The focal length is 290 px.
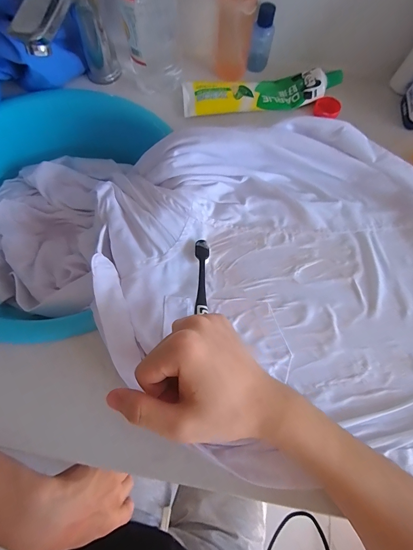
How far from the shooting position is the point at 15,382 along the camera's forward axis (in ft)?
0.885

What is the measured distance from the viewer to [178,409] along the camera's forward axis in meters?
0.190

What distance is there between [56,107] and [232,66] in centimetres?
25.4

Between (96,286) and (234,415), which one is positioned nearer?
(234,415)

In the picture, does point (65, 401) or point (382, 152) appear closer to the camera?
point (65, 401)

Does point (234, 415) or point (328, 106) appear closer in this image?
point (234, 415)

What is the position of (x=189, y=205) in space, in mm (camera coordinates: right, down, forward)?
(-20, -77, 325)

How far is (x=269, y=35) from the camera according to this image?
39.4 centimetres

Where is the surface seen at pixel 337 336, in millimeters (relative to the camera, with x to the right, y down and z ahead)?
(132, 62, 299)

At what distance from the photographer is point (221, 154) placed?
0.346 meters

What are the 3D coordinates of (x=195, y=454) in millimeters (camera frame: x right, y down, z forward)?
(-10, 158, 249)

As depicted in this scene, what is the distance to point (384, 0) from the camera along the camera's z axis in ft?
1.272

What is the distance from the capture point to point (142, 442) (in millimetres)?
257

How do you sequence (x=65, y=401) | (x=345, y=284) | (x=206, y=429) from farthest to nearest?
(x=345, y=284), (x=65, y=401), (x=206, y=429)

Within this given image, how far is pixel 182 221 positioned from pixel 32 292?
0.198m

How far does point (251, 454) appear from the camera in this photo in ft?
0.820

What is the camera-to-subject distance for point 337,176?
360 millimetres

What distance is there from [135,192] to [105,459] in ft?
0.916

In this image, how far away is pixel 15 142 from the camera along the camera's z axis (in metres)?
0.410

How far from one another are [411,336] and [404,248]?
3.91 inches

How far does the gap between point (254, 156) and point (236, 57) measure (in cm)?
17.2

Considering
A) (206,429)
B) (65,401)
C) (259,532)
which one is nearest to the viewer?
(206,429)

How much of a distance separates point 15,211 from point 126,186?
16.0 centimetres
